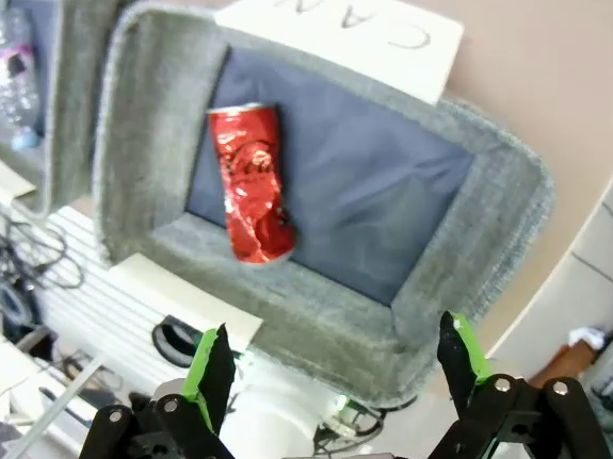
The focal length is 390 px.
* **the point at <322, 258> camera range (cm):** 32.0
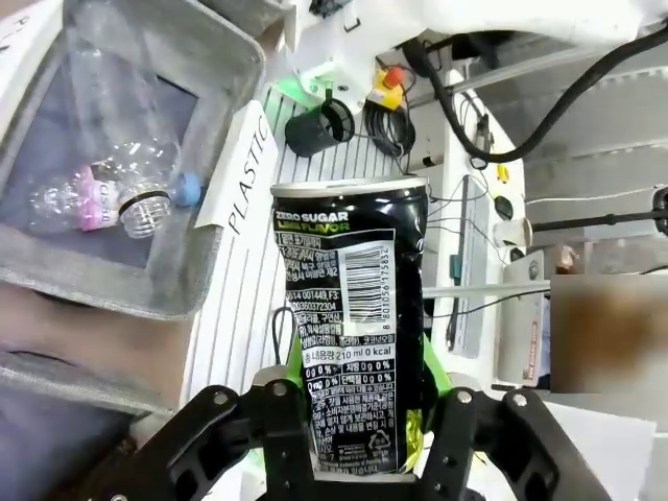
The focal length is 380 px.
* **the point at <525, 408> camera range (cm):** 10.0
